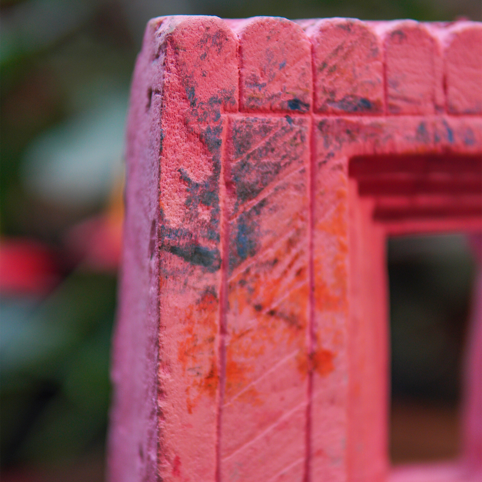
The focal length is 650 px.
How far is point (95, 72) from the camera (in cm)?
7.7
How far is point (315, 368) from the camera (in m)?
0.023
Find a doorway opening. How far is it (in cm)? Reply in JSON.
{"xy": [427, 344], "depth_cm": 8.7}
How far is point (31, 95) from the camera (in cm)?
7.8
